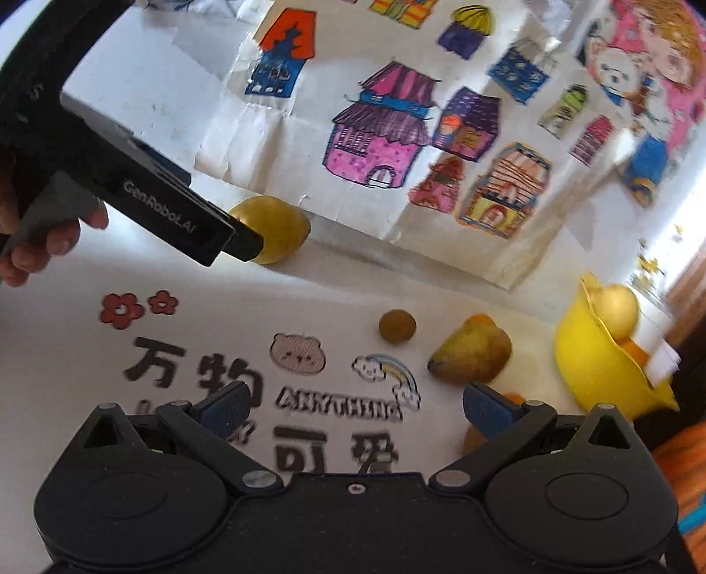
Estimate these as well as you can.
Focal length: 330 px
(1) Of the mango or the pear, which would a left-moving sweep hit last? Return JSON.
Solution: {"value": "the pear"}
(2) If you reflected this image in a mirror held along its side edge, would the reflection show the pear to the right or left of the small brown fruit at column 397, row 326? Return JSON.
Solution: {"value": "right"}
(3) To get rid of the mango with a single half-width crop, which side should I cut away, right or left? Return JSON.
Solution: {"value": "right"}
(4) Would the bowl at column 591, row 366 sit on the left once the photo is rotated through 180 degrees? Return JSON.
Solution: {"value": "yes"}
